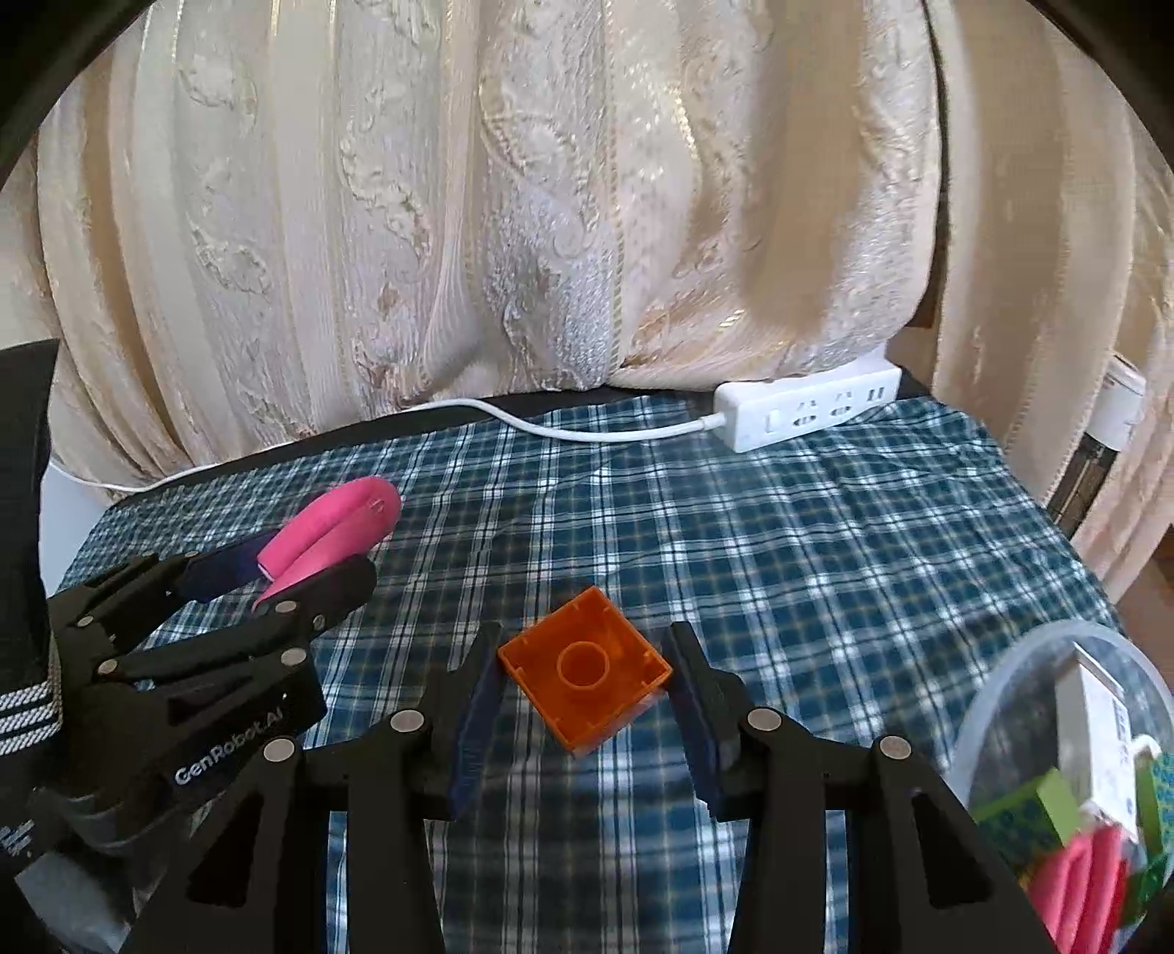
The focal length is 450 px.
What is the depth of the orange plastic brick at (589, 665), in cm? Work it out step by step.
Real size ~ 3.0 cm
Edge pixels: (534, 708), (636, 629)
Apparent size = sqrt((636 - 534)**2 + (708 - 629)**2) = 129 px
Distance = focal length * real size / apparent size = 450 * 3.0 / 129 = 10.5 cm
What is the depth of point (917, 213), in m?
0.189
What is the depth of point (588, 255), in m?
0.259
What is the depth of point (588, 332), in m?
0.311
